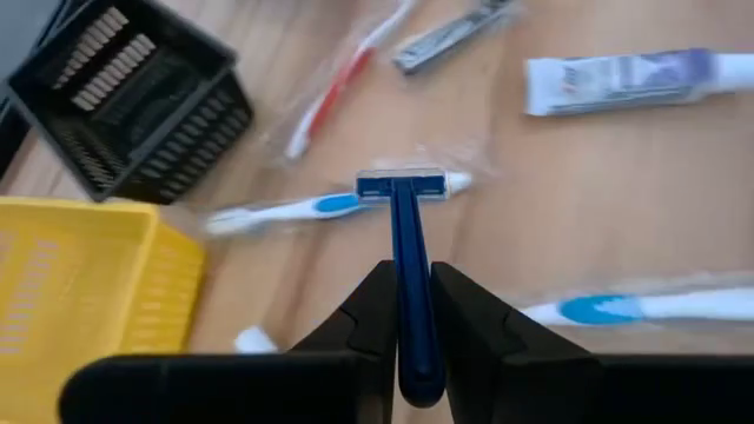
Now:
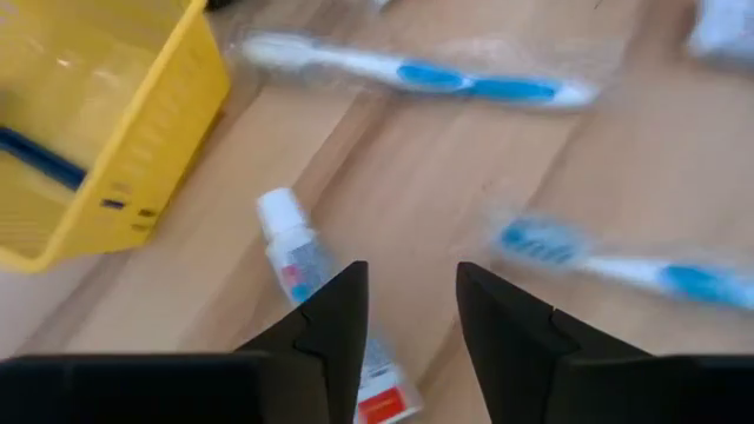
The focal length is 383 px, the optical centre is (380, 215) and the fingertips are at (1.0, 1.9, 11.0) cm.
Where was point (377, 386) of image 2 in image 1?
out of view
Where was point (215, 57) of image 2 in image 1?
[183, 243]
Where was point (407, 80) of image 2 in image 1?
[322, 212]
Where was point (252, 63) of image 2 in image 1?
[216, 236]
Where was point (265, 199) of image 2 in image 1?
[241, 337]
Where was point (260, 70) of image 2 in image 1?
[223, 238]
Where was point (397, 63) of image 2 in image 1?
[311, 202]
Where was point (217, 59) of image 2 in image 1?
[187, 243]
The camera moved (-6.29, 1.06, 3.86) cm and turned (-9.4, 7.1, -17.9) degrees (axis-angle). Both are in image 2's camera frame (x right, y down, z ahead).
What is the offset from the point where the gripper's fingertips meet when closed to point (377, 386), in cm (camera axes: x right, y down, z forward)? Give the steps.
In image 1: out of view, so can't triangulate
Depth ≈ 15.0 cm
Right of the camera = (x - centre x) · depth / focal length = (377 - 380) · 15.0 / 383 = -0.1 cm
Down from the camera = (y - centre y) · depth / focal length = (386 - 215) · 15.0 / 383 = 6.7 cm
From the fingertips = (right, down, depth) - fingertips = (-0.1, 6.7, 15.0) - (1.0, 1.9, 11.0) = (-1.1, 4.8, 4.0) cm
Between the fingers? no
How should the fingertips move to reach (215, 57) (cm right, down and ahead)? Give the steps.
In image 1: (183, 243)
Lens distortion: small
Without the rotation = (183, 243) rotated by (9.4, -7.1, 17.9) degrees = (127, 105)
Shift in x = 127 - 215 = -88 px
Pixels from centre = 127 - 380 = -253 px
Depth = (focal length · move right - pixels from centre · move ahead) / shift = (383 · (-6.29) - (-253) · 3.86) / (-88) = (-2409.07 - (-976.58)) / (-88) = -1432.49 / (-88) = 16.3 cm
Right of the camera ≈ -7.1 cm
Down from the camera ≈ -6.8 cm
From the fingertips = (right, down, depth) - fingertips = (-7.1, -6.8, 16.3) - (1.0, 1.9, 11.0) = (-8.1, -8.7, 5.3) cm
Between the fingers? no
